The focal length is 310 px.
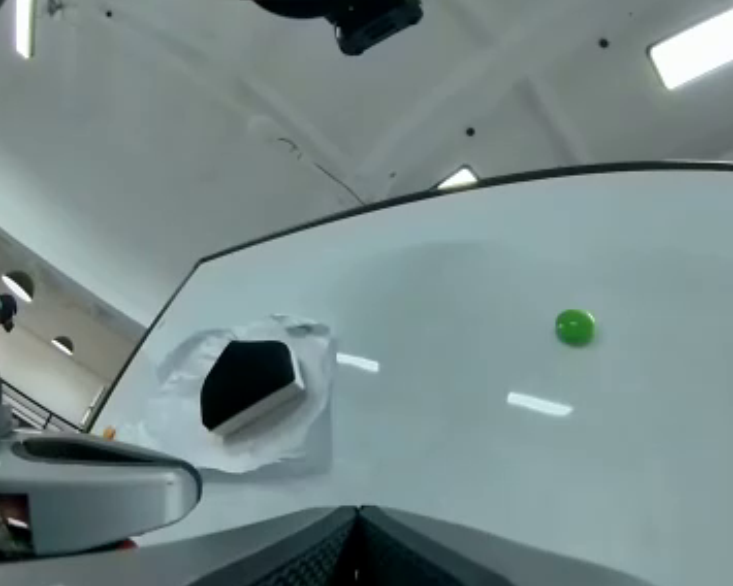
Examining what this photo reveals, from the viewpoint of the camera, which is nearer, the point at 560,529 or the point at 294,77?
the point at 560,529

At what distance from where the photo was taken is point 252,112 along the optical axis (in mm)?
2467

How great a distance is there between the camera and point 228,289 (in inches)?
21.18

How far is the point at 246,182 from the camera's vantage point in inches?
109.09

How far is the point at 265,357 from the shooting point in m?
0.290

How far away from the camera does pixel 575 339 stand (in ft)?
0.703

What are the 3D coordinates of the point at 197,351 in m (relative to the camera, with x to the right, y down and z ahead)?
(-0.240, 0.077, 0.401)

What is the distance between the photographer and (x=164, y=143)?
2.630 meters

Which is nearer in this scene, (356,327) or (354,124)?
(356,327)

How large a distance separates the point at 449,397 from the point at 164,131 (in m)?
3.466

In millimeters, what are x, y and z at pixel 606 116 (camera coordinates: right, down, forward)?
(1623, -1283, 1767)

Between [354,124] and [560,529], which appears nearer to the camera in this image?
[560,529]

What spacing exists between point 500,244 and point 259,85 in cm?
280.2

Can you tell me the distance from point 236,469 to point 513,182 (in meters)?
0.484

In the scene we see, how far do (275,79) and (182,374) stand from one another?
105.66 inches

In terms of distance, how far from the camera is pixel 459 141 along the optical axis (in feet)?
7.502

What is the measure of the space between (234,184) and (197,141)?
1.746ft

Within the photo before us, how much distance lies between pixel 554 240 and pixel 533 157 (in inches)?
93.29

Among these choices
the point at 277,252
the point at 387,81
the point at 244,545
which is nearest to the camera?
the point at 244,545

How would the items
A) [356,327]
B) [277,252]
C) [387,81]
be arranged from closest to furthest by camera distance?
1. [356,327]
2. [277,252]
3. [387,81]

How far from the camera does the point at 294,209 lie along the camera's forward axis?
287.1cm

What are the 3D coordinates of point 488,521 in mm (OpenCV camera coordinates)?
(76, 136, 150)

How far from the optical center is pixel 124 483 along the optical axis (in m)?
0.088
